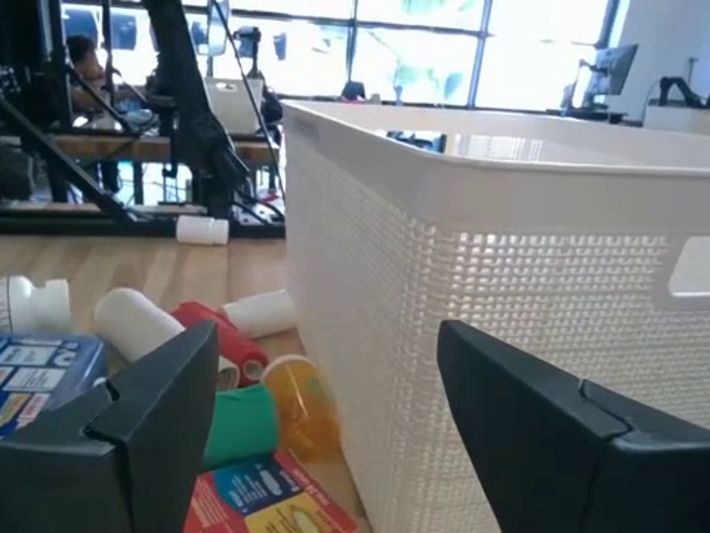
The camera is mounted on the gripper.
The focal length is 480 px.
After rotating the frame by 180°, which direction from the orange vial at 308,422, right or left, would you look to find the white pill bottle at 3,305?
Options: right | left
right
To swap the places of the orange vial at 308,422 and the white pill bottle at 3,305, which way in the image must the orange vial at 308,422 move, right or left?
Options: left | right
left
